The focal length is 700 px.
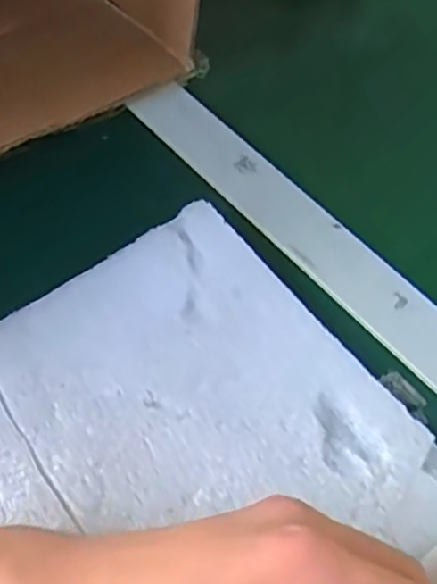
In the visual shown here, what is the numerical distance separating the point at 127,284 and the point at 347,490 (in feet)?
0.464

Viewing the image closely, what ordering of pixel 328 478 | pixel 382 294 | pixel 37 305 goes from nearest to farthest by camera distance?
pixel 328 478 → pixel 37 305 → pixel 382 294

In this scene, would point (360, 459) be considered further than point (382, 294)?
No

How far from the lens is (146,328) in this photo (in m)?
0.335

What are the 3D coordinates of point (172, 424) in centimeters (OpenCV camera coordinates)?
(-2.0, 5.8, 31.1)

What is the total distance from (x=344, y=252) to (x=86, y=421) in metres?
0.173

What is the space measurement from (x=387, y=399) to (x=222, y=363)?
78mm

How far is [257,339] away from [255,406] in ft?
0.115

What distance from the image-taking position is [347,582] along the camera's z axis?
0.645 feet

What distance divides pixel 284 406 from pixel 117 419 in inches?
2.98

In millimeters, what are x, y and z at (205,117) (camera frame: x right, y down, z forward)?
(-8, -109, 432)

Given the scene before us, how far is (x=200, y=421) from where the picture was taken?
31.4 centimetres

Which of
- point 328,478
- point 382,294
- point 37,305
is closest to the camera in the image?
point 328,478

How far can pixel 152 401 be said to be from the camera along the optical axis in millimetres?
317

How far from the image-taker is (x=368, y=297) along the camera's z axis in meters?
0.379

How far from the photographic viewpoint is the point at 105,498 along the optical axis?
0.948 feet

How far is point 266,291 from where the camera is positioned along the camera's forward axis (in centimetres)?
35.1

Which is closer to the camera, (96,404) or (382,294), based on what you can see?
(96,404)

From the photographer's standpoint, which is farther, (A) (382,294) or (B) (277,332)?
(A) (382,294)

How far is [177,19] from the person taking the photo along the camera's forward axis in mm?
438

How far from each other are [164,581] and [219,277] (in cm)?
17.5

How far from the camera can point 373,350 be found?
36.4 cm

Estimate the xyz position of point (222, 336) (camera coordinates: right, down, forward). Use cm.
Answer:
(0.2, 2.1, 33.8)
